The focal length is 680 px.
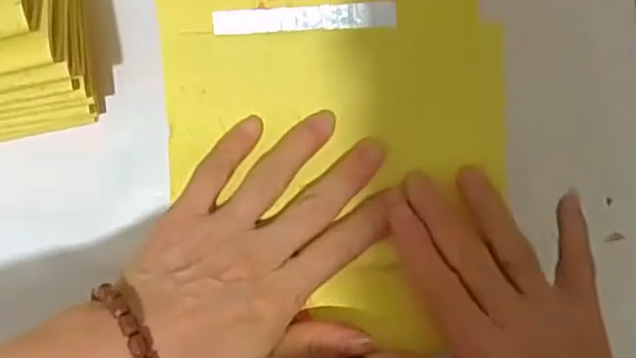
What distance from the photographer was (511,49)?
1.533 ft

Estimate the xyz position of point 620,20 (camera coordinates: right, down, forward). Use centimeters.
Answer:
(19.2, -10.2, 45.5)

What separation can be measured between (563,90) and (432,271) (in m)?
0.21

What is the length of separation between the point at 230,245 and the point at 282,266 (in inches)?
0.98

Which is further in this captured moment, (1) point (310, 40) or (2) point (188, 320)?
(1) point (310, 40)

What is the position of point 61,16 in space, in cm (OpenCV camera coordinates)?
(-14.0, -8.9, 35.8)

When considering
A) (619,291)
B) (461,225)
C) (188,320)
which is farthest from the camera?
(619,291)

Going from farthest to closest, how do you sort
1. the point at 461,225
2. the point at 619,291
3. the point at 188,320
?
the point at 619,291 > the point at 461,225 > the point at 188,320

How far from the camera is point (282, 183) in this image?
1.042 ft

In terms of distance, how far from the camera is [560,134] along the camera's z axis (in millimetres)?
464

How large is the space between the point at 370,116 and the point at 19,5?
0.18m

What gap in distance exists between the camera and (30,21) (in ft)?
1.07

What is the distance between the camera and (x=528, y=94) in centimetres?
46.8

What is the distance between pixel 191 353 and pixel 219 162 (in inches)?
3.44

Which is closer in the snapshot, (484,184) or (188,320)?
(188,320)

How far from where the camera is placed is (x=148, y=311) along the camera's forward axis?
28.2 centimetres

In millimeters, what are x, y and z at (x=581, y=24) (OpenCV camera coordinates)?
(169, -100, 456)

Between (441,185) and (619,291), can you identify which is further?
(619,291)

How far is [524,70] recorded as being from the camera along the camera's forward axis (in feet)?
1.53

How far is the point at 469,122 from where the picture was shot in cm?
33.1

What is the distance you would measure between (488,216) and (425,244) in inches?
1.30

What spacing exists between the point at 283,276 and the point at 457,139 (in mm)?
105

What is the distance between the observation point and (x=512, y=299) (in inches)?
12.36
